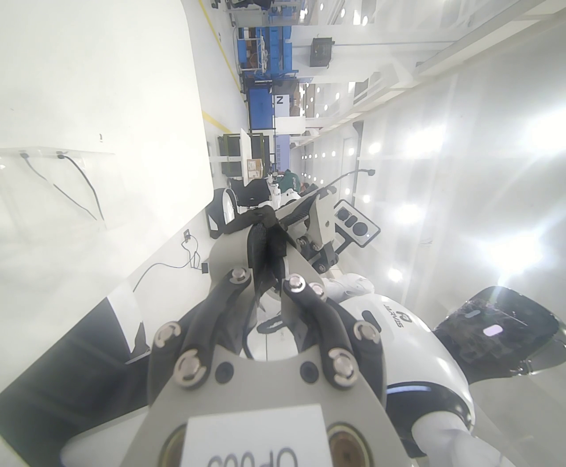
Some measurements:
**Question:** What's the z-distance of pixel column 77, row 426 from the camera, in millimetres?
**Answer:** Estimated at 498 mm.

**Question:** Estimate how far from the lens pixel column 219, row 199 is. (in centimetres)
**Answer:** It's about 259.5 cm away.

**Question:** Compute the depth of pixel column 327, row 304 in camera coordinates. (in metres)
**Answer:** Roughly 0.081 m from the viewpoint.

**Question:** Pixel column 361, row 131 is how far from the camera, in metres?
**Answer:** I'd estimate 5.532 m.

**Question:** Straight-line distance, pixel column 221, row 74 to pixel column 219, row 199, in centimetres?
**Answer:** Approximately 284.9 cm.

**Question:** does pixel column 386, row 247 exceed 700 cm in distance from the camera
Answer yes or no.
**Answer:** no

